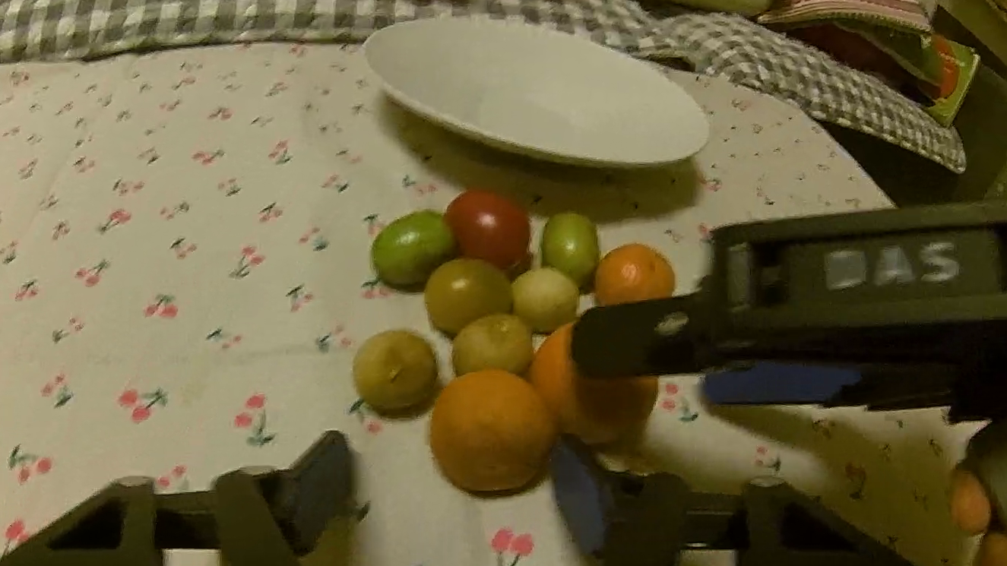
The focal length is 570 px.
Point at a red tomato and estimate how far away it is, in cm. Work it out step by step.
Position in the image: (490, 227)
Endpoints: (445, 214), (529, 241)
Size in the image = sqrt((529 - 445)^2 + (241 - 214)^2) = 88 px
Actual size ≈ 3.6 cm
Distance = focal length * actual size / size in the image = 570 * 3.6 / 88 = 23.3 cm
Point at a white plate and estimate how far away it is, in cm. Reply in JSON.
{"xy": [516, 86], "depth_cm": 36.3}
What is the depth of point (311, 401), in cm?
17.7
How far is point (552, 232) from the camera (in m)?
0.234
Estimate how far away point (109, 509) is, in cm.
8.1
